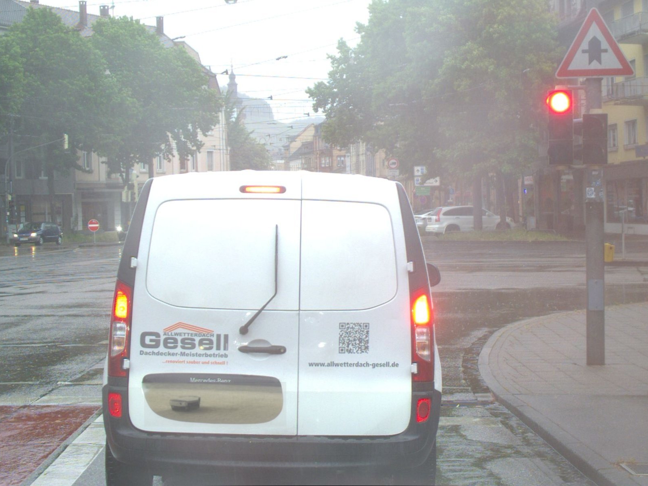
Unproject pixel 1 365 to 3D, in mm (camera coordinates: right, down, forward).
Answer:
(-1573, 591, 6765)

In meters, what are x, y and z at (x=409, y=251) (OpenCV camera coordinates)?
(0.42, 0.04, 6.91)

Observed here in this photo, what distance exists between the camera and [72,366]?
6754 mm

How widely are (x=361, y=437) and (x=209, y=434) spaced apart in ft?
2.48

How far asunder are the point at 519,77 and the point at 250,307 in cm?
5631

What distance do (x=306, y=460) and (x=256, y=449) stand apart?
252mm

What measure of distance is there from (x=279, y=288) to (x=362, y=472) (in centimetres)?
98

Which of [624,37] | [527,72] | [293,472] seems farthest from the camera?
[527,72]

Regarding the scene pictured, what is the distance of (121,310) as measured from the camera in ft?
22.6

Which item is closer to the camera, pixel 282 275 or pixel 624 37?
pixel 282 275

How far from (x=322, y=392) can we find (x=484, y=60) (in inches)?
2180

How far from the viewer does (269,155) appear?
6.88 meters

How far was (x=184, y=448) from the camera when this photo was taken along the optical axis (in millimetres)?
6796

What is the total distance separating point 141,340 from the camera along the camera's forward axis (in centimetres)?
688

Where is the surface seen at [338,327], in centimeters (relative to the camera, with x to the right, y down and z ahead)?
(7, 41, 683)

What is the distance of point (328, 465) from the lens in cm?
685

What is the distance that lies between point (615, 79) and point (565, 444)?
6.23 m

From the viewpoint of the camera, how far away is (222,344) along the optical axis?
6841mm

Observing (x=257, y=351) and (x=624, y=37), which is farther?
(x=624, y=37)

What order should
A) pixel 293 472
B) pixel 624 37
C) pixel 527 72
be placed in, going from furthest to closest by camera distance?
pixel 527 72 → pixel 624 37 → pixel 293 472

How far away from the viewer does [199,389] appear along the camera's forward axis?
6.86 meters

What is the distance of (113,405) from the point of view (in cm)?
679

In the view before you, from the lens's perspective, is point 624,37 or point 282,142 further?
point 624,37
